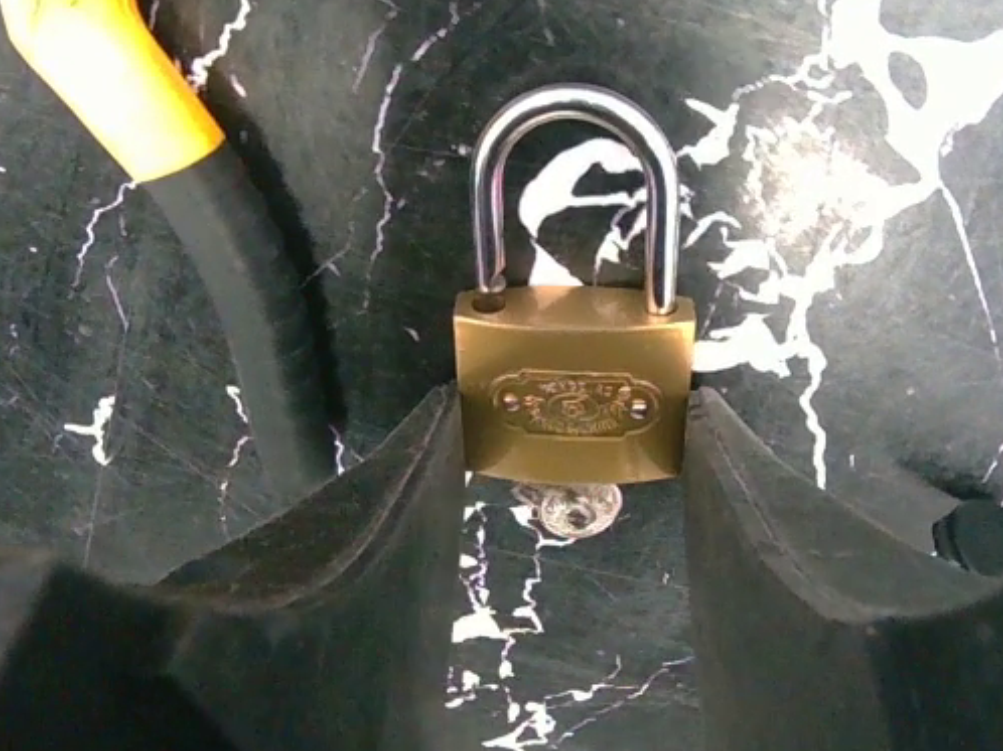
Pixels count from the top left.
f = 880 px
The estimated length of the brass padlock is 64 mm.
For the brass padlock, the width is 31 mm.
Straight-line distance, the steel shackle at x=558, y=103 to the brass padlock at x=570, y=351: 37 mm.
